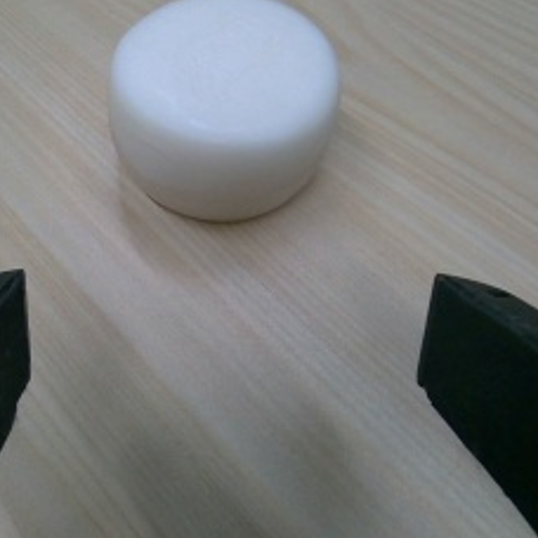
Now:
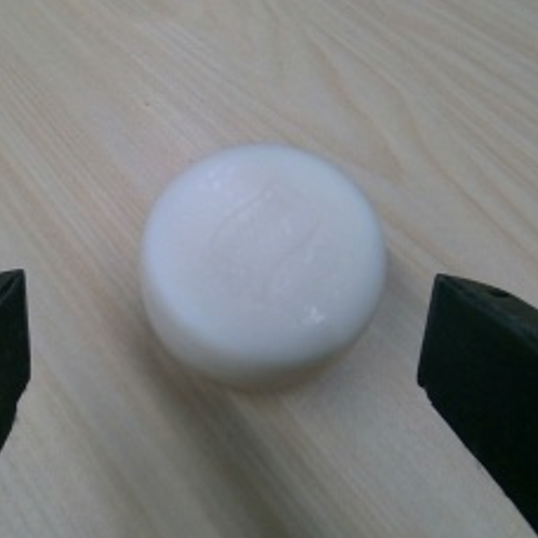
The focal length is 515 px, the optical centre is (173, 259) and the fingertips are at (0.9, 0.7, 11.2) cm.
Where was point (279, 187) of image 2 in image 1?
[240, 15]
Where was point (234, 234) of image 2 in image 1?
[199, 51]
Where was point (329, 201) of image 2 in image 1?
[284, 28]
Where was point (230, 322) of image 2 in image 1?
[198, 116]
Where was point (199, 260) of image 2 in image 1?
[167, 71]
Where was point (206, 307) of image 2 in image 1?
[174, 102]
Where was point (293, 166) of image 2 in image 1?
[250, 3]
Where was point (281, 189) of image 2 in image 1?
[242, 16]
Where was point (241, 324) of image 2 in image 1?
[209, 118]
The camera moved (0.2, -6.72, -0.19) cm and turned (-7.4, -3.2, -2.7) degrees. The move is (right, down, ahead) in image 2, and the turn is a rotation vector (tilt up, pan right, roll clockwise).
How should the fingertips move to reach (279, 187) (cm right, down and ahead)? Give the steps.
Match in image 1: (240, 15)
Lens distortion: small
Corrected for the turn = (240, 15) rotated by (7.4, 3.2, 2.7) degrees = (290, -71)
Shift in y = -71 - 187 = -258 px
Pixels from centre = -71 - 259 = -330 px
Depth = (focal length · move down - pixels from centre · move ahead) / shift = (515 · (-6.72) - (-330) · (-0.19)) / (-258) = (-3460.8 - 62.7) / (-258) = -3523.5 / (-258) = 13.7 cm
Right of the camera = (x - centre x) · depth / focal length = (279 - 173) · 13.7 / 515 = 2.8 cm
Down from the camera = (y - centre y) · depth / focal length = (187 - 259) · 13.7 / 515 = -1.9 cm
Offset = (right, down, depth) - fingertips = (2.8, -1.9, 13.7) - (0.9, 0.7, 11.2) = (1.9, -2.6, 2.5) cm
Would the fingertips close on that exact spot? no
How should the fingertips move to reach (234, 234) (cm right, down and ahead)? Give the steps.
Match in image 1: (199, 51)
Lens distortion: small
Corrected for the turn = (199, 51) rotated by (7.4, 3.2, 2.7) degrees = (243, -30)
Shift in y = -30 - 234 = -264 px
Pixels from centre = -30 - 259 = -289 px
Depth = (focal length · move down - pixels from centre · move ahead) / shift = (515 · (-6.72) - (-289) · (-0.19)) / (-264) = (-3460.8 - 54.91) / (-264) = -3515.71 / (-264) = 13.3 cm
Right of the camera = (x - centre x) · depth / focal length = (234 - 173) · 13.3 / 515 = 1.6 cm
Down from the camera = (y - centre y) · depth / focal length = (234 - 259) · 13.3 / 515 = -0.6 cm
Offset = (right, down, depth) - fingertips = (1.6, -0.6, 13.3) - (0.9, 0.7, 11.2) = (0.7, -1.3, 2.1) cm
Would the fingertips close on that exact spot? no
